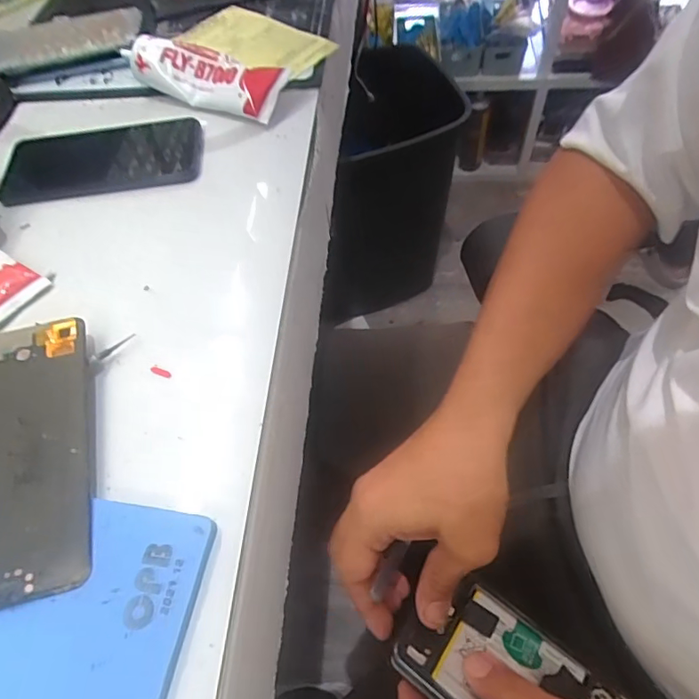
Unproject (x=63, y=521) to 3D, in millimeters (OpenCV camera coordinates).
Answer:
(-144, 87, 254)

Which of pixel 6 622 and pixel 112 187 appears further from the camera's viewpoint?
pixel 112 187

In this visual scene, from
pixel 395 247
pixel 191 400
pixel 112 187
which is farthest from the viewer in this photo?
pixel 395 247

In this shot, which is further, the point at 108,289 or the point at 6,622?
the point at 108,289

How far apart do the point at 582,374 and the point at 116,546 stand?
15.00 inches

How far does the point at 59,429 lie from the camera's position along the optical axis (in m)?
0.279

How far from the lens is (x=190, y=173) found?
0.405 m

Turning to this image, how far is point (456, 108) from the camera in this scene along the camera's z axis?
1.155 meters

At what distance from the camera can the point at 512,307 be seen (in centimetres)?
33.0

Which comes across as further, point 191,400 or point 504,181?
point 504,181

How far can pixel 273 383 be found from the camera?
31.3 centimetres

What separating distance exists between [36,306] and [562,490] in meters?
0.406

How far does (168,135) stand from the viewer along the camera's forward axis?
431 millimetres

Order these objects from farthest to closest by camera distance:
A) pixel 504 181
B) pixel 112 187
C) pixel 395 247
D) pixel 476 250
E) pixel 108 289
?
pixel 504 181, pixel 395 247, pixel 476 250, pixel 112 187, pixel 108 289

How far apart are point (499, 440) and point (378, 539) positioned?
0.090 meters

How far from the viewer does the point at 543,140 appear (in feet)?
4.685

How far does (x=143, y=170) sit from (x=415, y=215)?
2.405 feet

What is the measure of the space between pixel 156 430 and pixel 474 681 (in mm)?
231

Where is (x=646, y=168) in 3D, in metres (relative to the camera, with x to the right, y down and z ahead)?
(0.187, -0.114, 0.316)

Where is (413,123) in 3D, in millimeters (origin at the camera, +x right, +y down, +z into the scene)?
(143, -500, 1113)

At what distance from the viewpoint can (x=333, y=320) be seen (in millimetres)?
1269

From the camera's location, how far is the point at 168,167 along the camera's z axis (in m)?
0.423
